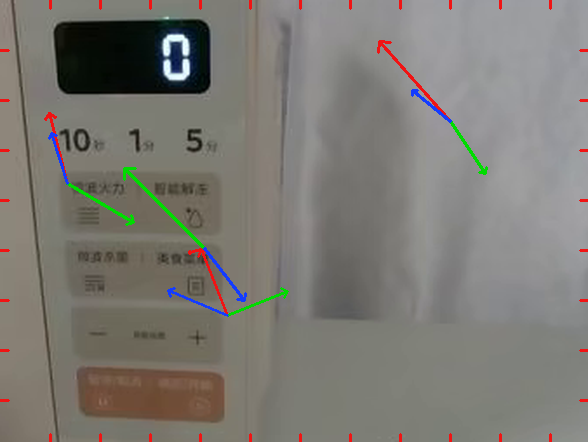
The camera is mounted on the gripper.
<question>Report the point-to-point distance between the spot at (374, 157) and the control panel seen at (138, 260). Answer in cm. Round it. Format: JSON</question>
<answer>{"estimate_cm": 37}</answer>
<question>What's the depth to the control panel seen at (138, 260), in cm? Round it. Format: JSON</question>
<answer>{"estimate_cm": 25}</answer>
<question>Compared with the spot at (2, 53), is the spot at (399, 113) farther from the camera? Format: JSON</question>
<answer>{"estimate": true}</answer>
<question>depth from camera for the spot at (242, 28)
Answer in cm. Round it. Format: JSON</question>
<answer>{"estimate_cm": 22}</answer>
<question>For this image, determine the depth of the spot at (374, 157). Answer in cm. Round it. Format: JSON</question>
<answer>{"estimate_cm": 59}</answer>
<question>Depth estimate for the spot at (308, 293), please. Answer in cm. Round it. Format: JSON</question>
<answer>{"estimate_cm": 63}</answer>
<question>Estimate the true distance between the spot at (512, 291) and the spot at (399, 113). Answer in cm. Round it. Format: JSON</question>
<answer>{"estimate_cm": 19}</answer>
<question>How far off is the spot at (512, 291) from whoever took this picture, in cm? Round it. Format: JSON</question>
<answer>{"estimate_cm": 62}</answer>
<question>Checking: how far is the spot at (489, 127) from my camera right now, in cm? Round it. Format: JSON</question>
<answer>{"estimate_cm": 58}</answer>
